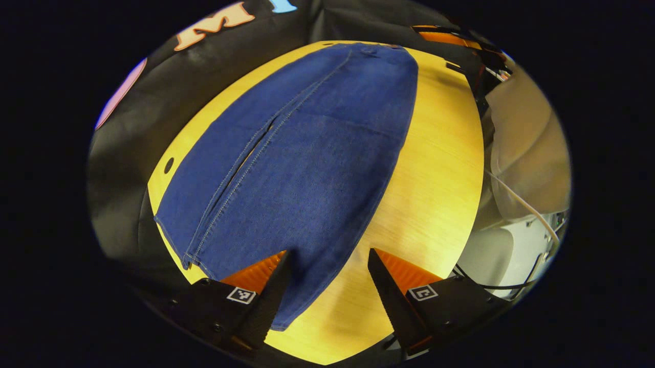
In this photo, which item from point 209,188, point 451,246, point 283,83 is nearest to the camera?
point 451,246

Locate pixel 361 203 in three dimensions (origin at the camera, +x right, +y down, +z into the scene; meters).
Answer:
(0.036, 0.019, 0.169)

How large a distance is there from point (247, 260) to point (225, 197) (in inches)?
3.91

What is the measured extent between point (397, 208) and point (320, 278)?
119mm

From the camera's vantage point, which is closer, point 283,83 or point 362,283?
point 362,283

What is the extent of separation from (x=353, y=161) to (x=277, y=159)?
3.79 inches

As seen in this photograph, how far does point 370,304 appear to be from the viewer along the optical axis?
13.2 centimetres

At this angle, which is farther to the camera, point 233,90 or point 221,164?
point 233,90

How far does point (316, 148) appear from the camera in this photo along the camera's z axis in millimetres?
201

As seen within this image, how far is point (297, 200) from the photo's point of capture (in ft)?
0.585

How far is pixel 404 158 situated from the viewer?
0.611 ft

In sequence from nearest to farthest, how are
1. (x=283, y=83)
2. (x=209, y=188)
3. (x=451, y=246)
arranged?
(x=451, y=246) → (x=209, y=188) → (x=283, y=83)

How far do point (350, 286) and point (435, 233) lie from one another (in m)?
0.115

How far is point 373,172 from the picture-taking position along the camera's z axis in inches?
7.11

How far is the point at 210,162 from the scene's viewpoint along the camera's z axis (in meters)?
0.218

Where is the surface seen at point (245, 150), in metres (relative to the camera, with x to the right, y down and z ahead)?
(-0.121, -0.063, 0.215)

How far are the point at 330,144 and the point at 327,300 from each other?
21.2cm

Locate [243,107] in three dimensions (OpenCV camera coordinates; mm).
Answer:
(-168, -183, 263)

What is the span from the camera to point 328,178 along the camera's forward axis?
0.184 meters

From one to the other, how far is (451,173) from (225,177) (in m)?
0.311

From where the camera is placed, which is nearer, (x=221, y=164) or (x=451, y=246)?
(x=451, y=246)

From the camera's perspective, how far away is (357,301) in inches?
5.33

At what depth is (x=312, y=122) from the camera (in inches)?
8.61
